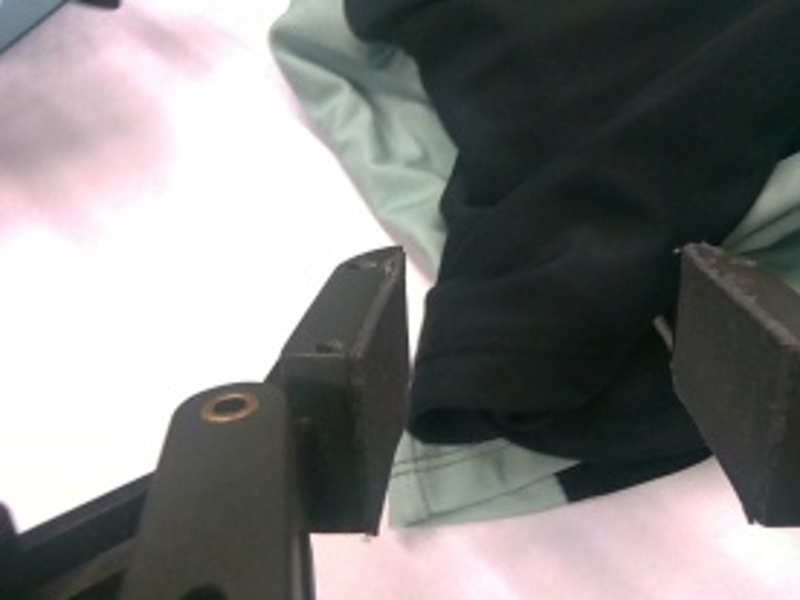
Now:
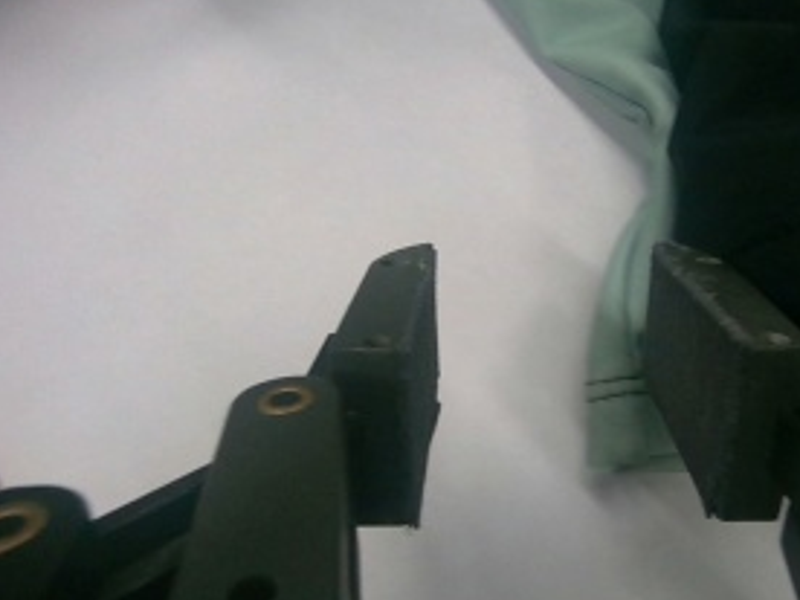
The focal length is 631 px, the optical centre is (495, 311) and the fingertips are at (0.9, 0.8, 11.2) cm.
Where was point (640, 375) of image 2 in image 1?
[423, 455]
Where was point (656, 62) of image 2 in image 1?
[438, 228]
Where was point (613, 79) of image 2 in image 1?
[411, 240]
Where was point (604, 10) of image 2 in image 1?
[416, 182]
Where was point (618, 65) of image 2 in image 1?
[414, 231]
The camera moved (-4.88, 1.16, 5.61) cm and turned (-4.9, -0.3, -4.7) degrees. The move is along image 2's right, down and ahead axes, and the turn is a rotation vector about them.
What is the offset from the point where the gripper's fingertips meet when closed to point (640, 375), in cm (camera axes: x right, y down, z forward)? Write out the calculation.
Match in image 1: (423, 455)
Lens distortion: small
Without the rotation = (423, 455) rotated by (4.9, 0.3, 4.7) degrees = (418, 393)
Parallax in x = 418 − 640 = -222 px
Pixels from centre = 418 − 495 = -77 px
Depth = (focal length × move right − pixels from centre × move ahead) ÷ parallax = (631 × (-4.88) − (-77) × 5.61) ÷ (-222) = (-3079.28 − (-431.97)) ÷ (-222) = -2647.31 ÷ (-222) = 11.9 cm
Right of the camera = (x − centre x) × depth ÷ focal length = (640 − 495) × 11.9 ÷ 631 = 2.7 cm
Down from the camera = (y − centre y) × depth ÷ focal length = (375 − 311) × 11.9 ÷ 631 = 1.2 cm
From the fingertips = (right, down, depth) − fingertips = (2.7, 1.2, 11.9) − (0.9, 0.8, 11.2) = (1.8, 0.4, 0.7) cm
Would the fingertips close on that exact spot? maybe
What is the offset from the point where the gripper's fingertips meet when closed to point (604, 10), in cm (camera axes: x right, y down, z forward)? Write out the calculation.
Match in image 1: (416, 182)
Lens distortion: small
Without the rotation = (416, 182) rotated by (4.9, 0.3, 4.7) degrees = (431, 119)
Parallax in x = 431 − 604 = -173 px
Pixels from centre = 431 − 495 = -64 px
Depth = (focal length × move right − pixels from centre × move ahead) ÷ parallax = (631 × (-4.88) − (-64) × 5.61) ÷ (-173) = (-3079.28 − (-359.04)) ÷ (-173) = -2720.24 ÷ (-173) = 15.7 cm
Right of the camera = (x − centre x) × depth ÷ focal length = (604 − 495) × 15.7 ÷ 631 = 2.7 cm
Down from the camera = (y − centre y) × depth ÷ focal length = (10 − 311) × 15.7 ÷ 631 = -7.5 cm
From the fingertips = (right, down, depth) − fingertips = (2.7, -7.5, 15.7) − (0.9, 0.8, 11.2) = (1.8, -8.3, 4.5) cm
Would the fingertips close on that exact spot? no
